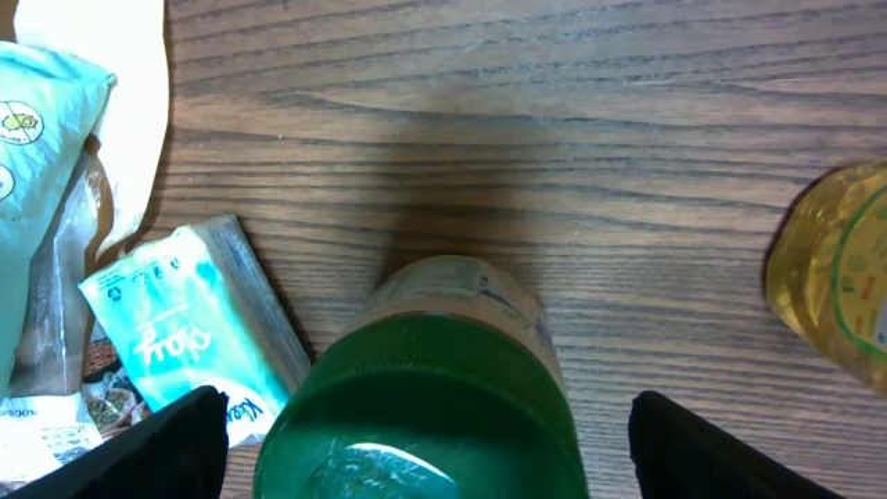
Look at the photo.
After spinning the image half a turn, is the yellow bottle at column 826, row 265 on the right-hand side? no
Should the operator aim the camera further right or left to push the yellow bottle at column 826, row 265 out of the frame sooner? left
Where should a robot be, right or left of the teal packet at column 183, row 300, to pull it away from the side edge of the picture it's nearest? right
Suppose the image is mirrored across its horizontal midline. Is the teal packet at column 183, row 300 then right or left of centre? left
